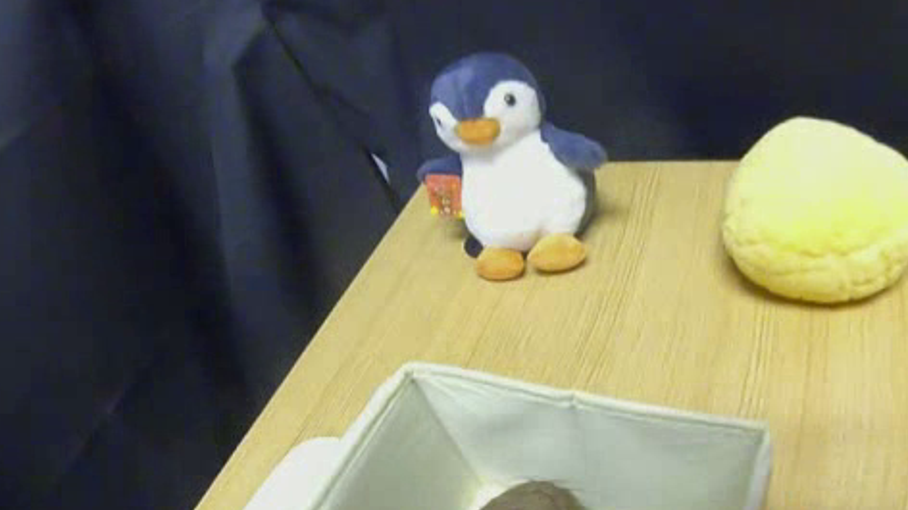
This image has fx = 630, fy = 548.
Locate the storage box and estimate the distance from the camera (mm).
x=662, y=468, 276 millimeters
What would you say the width of the plush penguin is? No need to be exact.
154 millimeters
Where in the image do you see the round yellow cushion, and how far from the camera (in mm)?
x=822, y=208, 371 millimeters
